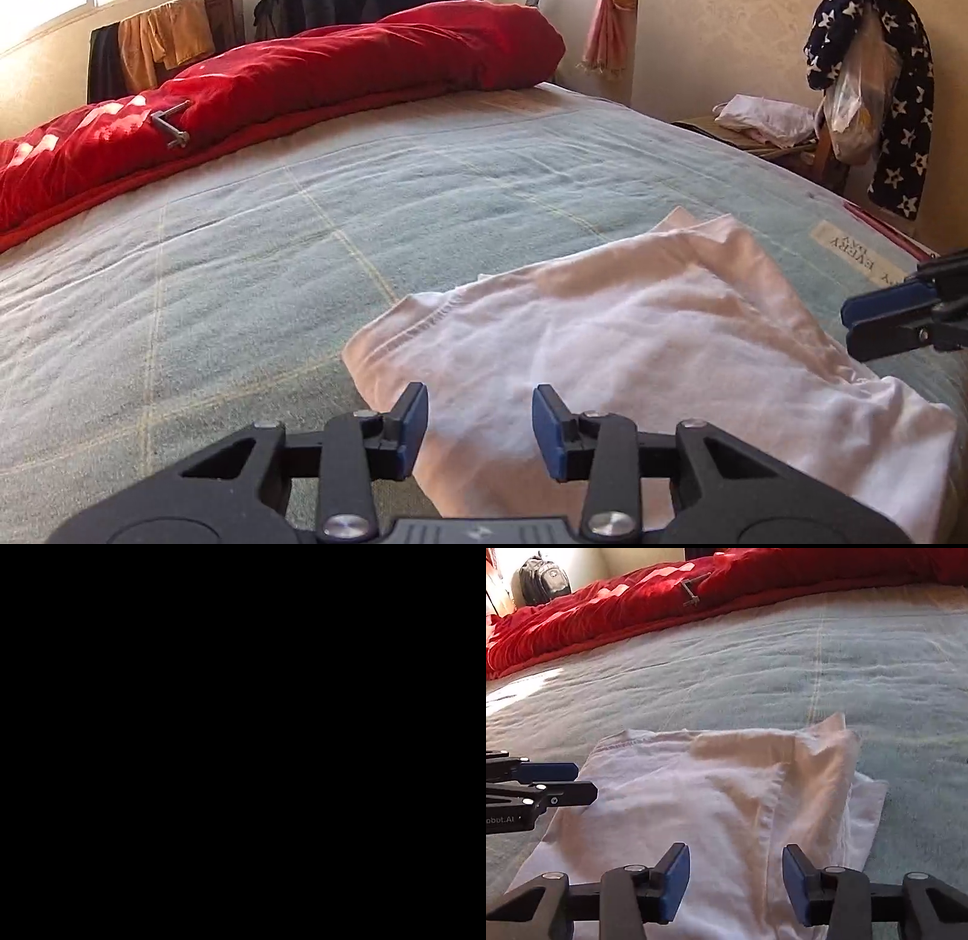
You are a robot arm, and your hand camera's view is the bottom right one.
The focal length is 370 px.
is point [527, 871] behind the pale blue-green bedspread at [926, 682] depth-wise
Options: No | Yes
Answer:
No
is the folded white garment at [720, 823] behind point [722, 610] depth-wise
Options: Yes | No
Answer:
No
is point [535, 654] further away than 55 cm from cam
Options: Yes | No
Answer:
Yes
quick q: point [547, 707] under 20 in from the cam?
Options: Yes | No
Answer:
No
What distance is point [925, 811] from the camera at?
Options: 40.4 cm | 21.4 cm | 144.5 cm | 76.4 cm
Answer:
21.4 cm
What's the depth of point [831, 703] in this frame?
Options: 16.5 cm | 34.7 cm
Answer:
34.7 cm
